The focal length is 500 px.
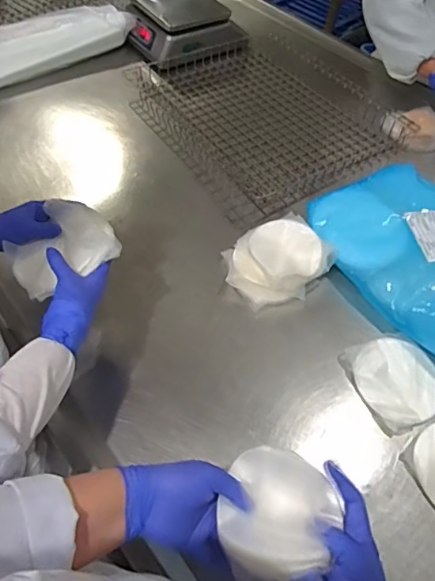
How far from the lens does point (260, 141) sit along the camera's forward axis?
104.4cm

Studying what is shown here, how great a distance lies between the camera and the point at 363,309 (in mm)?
807

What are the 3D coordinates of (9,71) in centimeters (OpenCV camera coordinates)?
(-47.9, -50.2, 109.4)

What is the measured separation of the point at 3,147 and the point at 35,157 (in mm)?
70

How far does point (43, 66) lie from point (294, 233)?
747 mm

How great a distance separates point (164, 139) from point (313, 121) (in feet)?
1.152

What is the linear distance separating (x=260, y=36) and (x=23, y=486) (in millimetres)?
1213

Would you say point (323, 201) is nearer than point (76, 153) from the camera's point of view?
Yes

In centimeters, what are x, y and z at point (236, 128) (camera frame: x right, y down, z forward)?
(4.1, -35.4, 106.5)

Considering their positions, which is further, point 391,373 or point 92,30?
point 92,30

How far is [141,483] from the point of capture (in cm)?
49.0

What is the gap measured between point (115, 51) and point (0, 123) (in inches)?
13.81

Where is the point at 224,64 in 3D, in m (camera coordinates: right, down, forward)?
(0.017, -0.572, 1.220)

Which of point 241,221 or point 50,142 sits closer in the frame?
point 241,221

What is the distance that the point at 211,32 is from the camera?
1.176 meters

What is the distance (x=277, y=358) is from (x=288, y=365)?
1.9cm

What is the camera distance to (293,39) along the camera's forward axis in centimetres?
126.7

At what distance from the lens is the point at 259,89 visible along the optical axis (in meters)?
1.176

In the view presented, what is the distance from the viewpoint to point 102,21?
1.158 m

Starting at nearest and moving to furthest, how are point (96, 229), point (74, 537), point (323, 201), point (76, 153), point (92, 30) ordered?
point (74, 537), point (96, 229), point (323, 201), point (76, 153), point (92, 30)

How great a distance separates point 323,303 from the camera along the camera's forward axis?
82.5cm

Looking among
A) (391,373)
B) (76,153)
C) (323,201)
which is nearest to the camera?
(391,373)

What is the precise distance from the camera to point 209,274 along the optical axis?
850 millimetres
